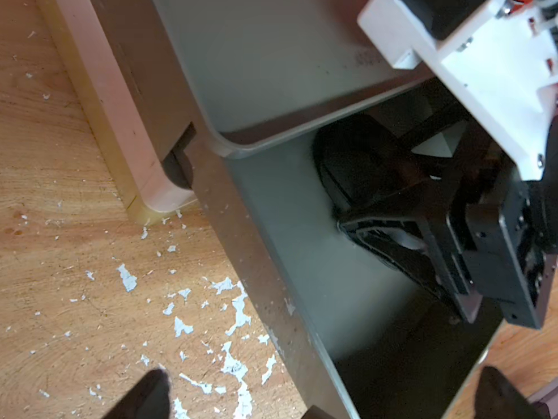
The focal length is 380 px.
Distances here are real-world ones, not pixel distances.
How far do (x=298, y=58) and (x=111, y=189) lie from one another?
0.716 feet

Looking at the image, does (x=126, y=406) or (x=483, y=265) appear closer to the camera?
(x=126, y=406)

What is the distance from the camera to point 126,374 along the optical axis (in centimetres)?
30.7

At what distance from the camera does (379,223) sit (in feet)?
0.64

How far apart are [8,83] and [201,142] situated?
232 mm

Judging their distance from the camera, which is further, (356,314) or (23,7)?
(23,7)

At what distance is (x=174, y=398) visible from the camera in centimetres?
31.9

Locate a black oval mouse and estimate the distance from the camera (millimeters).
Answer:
(340, 166), 218 millimeters

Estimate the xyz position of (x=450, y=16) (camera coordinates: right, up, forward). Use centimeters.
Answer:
(6.4, 6.7, 12.9)

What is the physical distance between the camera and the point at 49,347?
0.29m

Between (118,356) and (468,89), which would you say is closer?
(468,89)

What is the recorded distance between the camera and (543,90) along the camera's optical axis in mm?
137

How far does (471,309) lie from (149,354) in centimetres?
23.9

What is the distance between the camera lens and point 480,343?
20.1 centimetres

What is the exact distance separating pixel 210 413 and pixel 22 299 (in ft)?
0.52

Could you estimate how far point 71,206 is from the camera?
304 mm

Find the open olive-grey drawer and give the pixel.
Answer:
(277,226)

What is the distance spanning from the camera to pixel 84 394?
295 mm

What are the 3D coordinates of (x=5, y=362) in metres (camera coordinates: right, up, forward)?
(-0.175, -0.091, 0.279)
